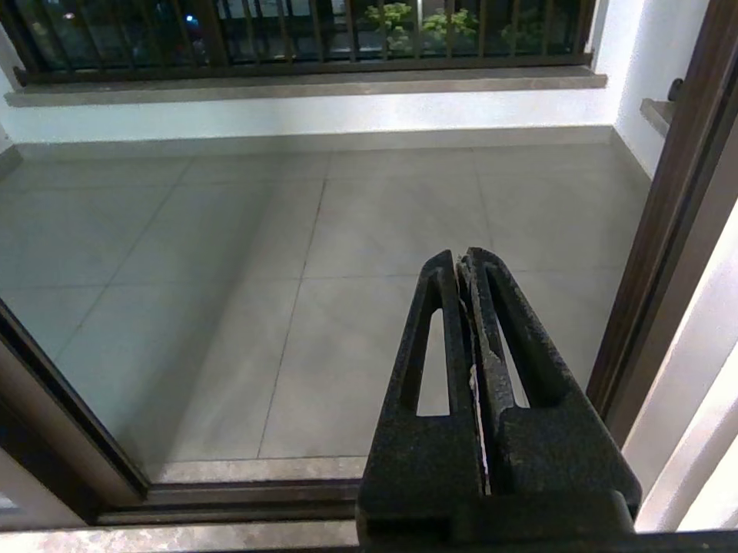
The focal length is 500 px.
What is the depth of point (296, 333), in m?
1.23
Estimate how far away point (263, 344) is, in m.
1.21
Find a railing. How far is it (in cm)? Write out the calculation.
Position in the image: (84, 39)
Edges: (12, 41), (586, 41)
Span in the image = 586 - 12 = 574 px
True span ~ 221.2 cm
Distance = focal length * true span / span in the image = 500 * 221.2 / 574 = 192.7 cm
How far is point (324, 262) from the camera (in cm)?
138.7
